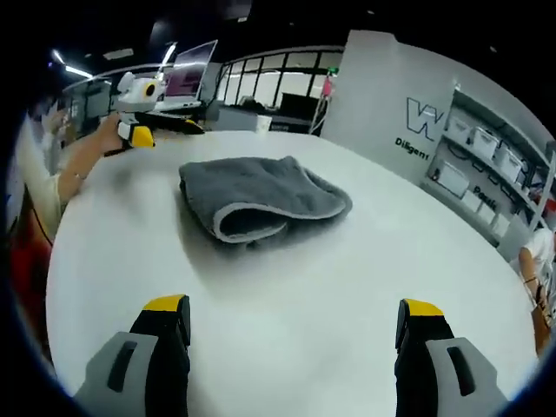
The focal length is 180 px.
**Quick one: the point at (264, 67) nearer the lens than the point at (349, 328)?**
Nope

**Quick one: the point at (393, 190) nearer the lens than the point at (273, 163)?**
Nope

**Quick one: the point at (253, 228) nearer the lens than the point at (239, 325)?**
Nope

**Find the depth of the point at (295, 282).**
0.184 m

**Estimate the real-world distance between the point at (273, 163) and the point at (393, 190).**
0.469 m

